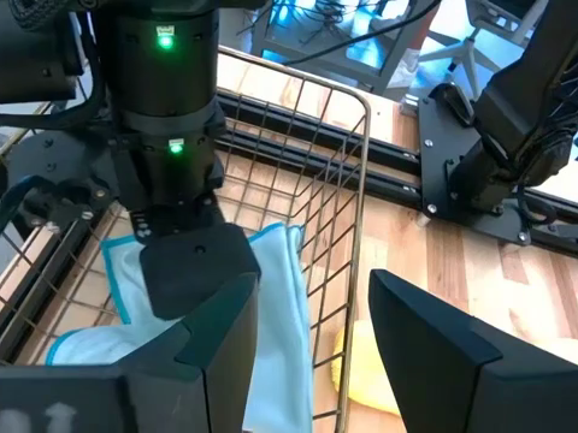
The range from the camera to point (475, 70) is 2.26 metres.
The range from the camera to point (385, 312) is 0.09 metres.
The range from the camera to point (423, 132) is 0.48 metres.
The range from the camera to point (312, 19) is 2.02 metres.
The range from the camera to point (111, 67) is 0.17 metres.
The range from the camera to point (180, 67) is 0.16 metres.
